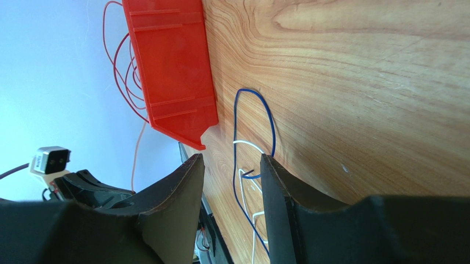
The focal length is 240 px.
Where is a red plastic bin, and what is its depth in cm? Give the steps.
Location: (165, 21)
Edge pixels: (140, 78), (210, 68)
Size in the image = sqrt((210 - 140)^2 + (78 - 68)^2) = 71 px
Physical size ≈ 7.7 cm
Distance from the camera = focal length * physical size / size in the image = 240 * 7.7 / 71 = 26.0 cm
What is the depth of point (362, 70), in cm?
8.7
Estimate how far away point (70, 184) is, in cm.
38.7
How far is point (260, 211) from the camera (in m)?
0.217
